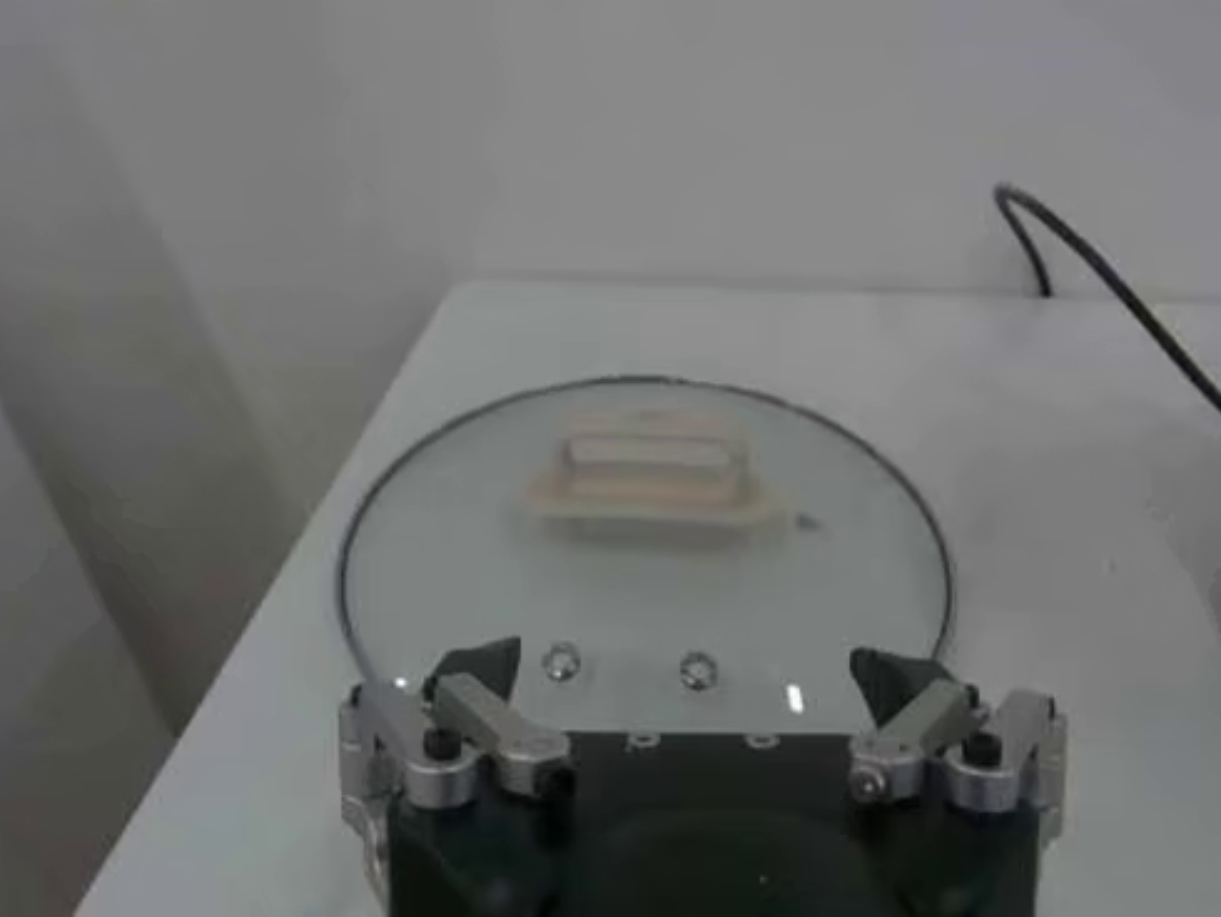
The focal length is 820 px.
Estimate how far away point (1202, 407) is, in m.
0.495
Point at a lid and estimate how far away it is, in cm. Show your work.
Position in the image: (649, 524)
Endpoints: (345, 554), (945, 554)
Size in the image = 945 − 345 = 600 px
Real size ≈ 27.6 cm
Distance from the camera = focal length × real size ÷ size in the image = 820 × 27.6 ÷ 600 = 37.7 cm
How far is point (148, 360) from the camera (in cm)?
66.3
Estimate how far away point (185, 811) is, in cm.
28.3
